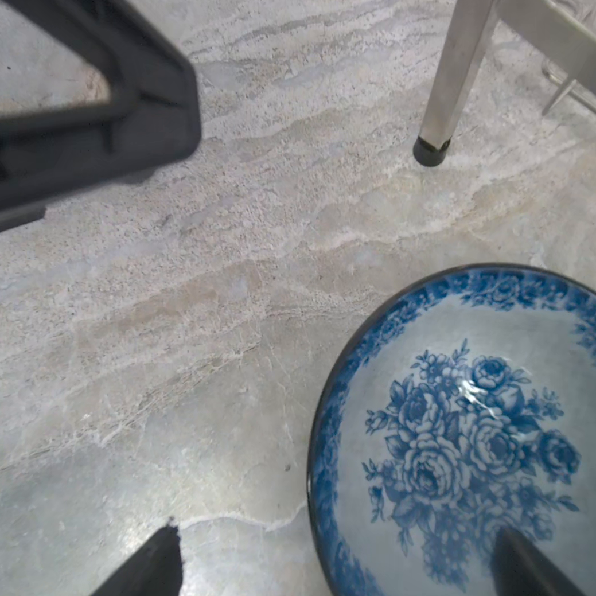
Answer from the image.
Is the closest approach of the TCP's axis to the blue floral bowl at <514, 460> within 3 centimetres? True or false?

false

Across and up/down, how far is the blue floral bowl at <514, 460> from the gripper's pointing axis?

right 6.6 centimetres and down 2.2 centimetres

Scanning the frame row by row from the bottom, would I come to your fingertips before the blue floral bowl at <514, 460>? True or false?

true

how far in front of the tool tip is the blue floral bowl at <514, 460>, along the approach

roughly 5.2 centimetres

